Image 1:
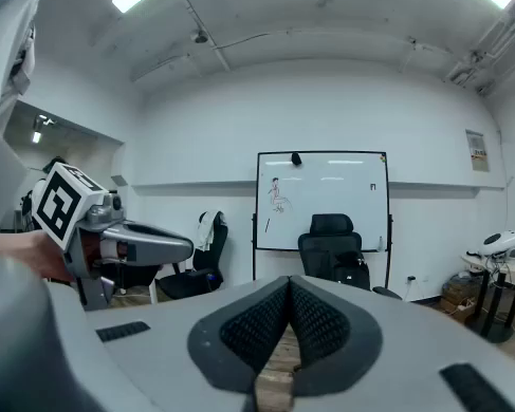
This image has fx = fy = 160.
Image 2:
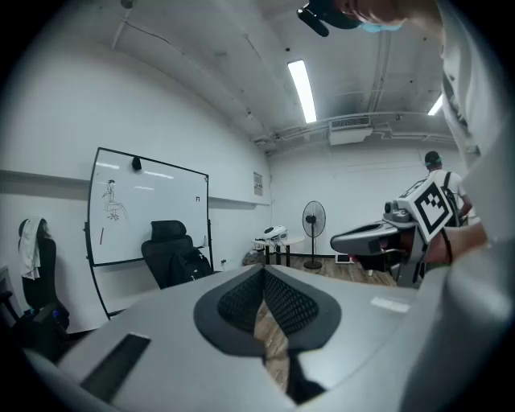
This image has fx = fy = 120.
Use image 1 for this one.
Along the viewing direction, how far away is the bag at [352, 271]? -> 0.85 m
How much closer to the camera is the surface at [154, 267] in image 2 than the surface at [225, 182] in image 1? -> 1.12 m
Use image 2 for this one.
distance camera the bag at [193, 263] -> 0.84 m
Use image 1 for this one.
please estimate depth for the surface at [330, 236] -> 1.16 m
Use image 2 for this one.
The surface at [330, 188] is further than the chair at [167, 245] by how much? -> 1.92 m
